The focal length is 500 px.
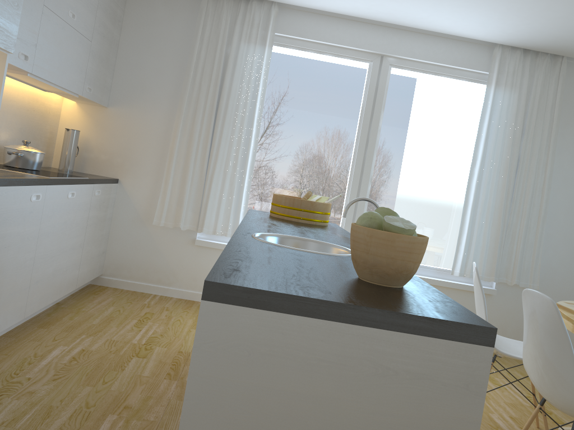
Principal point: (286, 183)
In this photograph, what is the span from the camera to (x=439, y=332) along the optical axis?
1.00 metres

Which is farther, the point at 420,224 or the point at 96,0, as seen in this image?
the point at 420,224

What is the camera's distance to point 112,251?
14.3 feet

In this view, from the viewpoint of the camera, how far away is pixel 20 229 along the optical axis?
272 cm

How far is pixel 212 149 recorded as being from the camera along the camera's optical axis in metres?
4.29

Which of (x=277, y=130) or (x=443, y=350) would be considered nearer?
(x=443, y=350)

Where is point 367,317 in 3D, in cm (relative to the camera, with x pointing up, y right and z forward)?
(-27, 16, 100)

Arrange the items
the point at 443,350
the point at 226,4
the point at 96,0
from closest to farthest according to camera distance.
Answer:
the point at 443,350
the point at 96,0
the point at 226,4

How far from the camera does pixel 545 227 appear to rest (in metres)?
4.51

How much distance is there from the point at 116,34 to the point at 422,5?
255 centimetres

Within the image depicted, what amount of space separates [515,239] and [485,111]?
1177 mm

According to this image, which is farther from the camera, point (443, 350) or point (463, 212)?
point (463, 212)

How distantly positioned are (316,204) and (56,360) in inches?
66.3

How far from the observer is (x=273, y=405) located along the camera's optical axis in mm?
990

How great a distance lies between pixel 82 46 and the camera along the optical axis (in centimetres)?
360

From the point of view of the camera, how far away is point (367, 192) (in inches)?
178

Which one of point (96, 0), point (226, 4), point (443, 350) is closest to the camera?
point (443, 350)

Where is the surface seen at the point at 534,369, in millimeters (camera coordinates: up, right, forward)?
(-801, 1064, 2132)

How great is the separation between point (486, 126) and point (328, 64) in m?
1.52

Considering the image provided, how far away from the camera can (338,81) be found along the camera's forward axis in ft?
14.8

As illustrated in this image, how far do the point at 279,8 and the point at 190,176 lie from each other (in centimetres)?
168

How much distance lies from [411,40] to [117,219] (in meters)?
3.06

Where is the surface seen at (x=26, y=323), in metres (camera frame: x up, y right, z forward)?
(-0.89, -1.66, 3.16)
